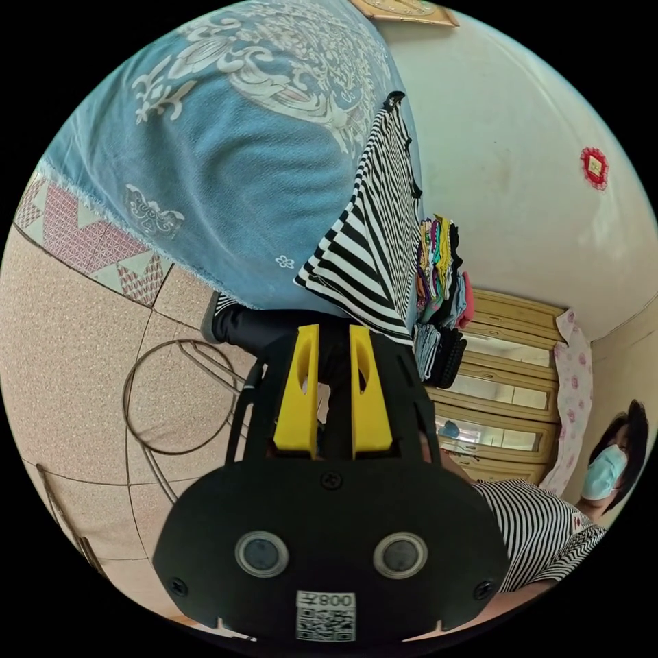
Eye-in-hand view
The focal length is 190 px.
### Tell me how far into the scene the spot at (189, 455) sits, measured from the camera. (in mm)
The spot at (189, 455) sits about 603mm away.

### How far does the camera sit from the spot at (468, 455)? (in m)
Close to 1.269m.

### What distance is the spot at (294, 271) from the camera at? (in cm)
Depth: 24.0cm.

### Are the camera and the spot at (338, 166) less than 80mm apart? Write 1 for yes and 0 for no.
0

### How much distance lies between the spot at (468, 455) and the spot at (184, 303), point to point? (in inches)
Roughly 87.9in.

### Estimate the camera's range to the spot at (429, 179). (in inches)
That's 33.6in.

